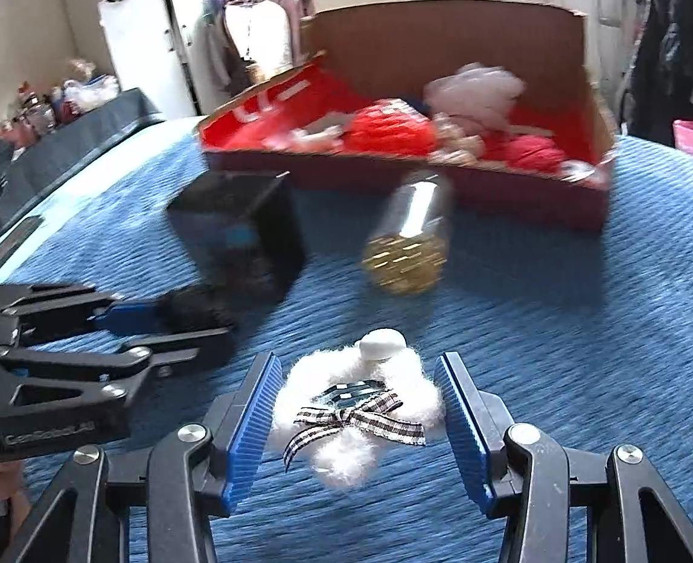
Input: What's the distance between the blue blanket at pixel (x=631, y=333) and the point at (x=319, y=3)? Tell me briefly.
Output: 226.5 centimeters
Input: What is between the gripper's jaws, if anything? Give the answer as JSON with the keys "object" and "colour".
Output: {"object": "fluffy item with a checked ribbon bow", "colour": "white"}
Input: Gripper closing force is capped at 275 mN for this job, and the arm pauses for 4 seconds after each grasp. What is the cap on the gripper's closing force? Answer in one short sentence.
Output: The gripper's closing force is capped at 275 mN.
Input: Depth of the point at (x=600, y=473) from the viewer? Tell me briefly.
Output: Roughly 6.3 centimeters from the viewpoint.
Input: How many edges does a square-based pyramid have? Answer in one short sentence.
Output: A square-based pyramid has eight edges.
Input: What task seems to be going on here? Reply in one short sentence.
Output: A gripper seems to be picking up or placing a small fluffy craft item on a blue cloth.
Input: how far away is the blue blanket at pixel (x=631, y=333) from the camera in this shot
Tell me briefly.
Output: Approximately 15.8 centimeters.
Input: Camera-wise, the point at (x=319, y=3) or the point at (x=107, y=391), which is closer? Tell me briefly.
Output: Looks like the point at (x=107, y=391).
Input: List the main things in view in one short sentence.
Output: There is a fluffy white item with a checked bow, a black box-shaped object, a clear container with gold-coloured contents, an open box of red and pale soft items, a blue cloth and two grippers.
